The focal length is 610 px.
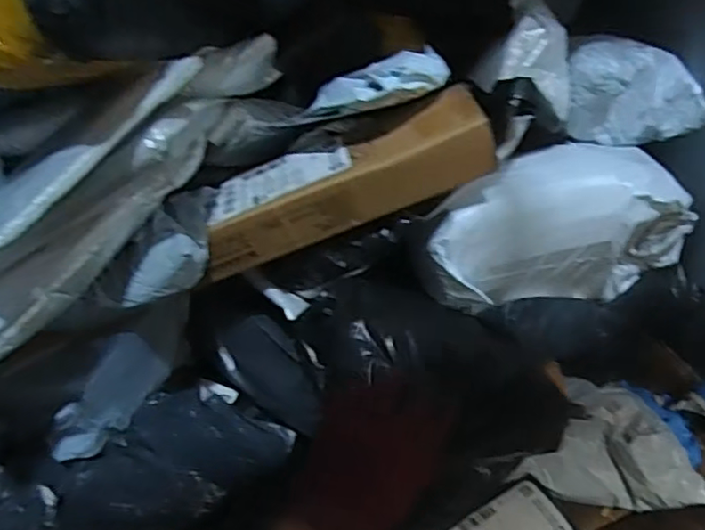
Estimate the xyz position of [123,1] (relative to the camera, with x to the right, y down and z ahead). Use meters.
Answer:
(-0.119, -0.138, 0.361)

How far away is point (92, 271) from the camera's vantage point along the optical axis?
18.31 inches

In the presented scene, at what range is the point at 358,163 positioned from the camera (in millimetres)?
516

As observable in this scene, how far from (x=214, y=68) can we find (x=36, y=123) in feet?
0.523

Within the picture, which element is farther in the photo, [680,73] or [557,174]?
[680,73]

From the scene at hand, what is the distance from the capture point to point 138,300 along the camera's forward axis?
47.5 centimetres

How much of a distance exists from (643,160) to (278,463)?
0.484 metres

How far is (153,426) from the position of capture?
55.9 cm

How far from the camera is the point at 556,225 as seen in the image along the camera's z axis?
563mm

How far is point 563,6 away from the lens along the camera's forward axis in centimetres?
70.9

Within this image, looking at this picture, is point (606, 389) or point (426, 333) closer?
point (426, 333)

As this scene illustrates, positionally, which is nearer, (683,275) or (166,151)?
(166,151)

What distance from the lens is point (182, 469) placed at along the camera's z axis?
533 mm

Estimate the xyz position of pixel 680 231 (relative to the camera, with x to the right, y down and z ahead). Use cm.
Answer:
(35.9, -3.8, 63.5)

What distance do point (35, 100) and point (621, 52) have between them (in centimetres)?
54.2

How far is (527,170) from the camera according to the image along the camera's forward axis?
0.579 metres

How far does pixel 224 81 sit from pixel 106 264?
18.1cm

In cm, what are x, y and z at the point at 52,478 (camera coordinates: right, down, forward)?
(-25.8, 18.8, 55.6)

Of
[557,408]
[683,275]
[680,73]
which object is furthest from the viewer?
[683,275]

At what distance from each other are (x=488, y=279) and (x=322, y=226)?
6.70 inches

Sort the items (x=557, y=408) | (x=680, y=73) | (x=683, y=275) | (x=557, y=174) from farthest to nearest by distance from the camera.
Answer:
(x=683, y=275), (x=680, y=73), (x=557, y=174), (x=557, y=408)

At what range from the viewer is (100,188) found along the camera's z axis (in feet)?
1.430

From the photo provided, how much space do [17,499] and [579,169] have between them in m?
0.594
